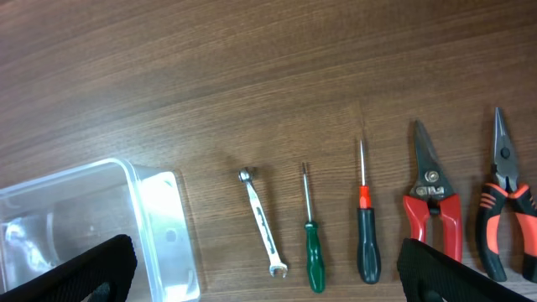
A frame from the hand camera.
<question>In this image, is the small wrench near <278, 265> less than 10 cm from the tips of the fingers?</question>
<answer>No</answer>
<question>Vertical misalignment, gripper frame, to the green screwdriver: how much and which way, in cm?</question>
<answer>Down 15.5 cm</answer>
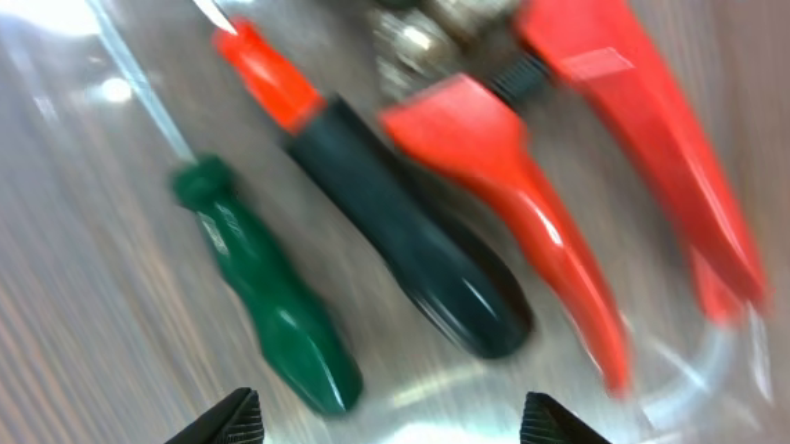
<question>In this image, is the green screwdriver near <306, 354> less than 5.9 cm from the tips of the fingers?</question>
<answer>Yes</answer>
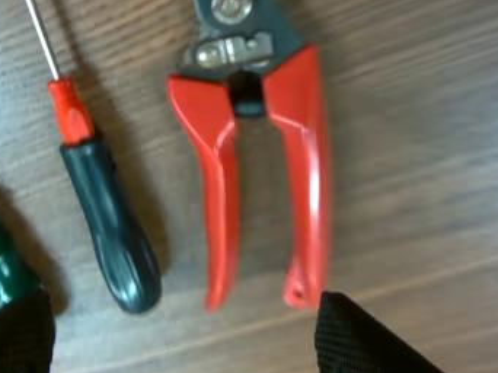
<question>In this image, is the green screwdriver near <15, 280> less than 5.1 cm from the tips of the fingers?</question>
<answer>No</answer>
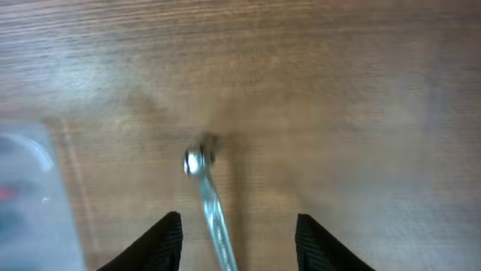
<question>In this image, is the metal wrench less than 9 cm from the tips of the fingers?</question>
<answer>Yes</answer>
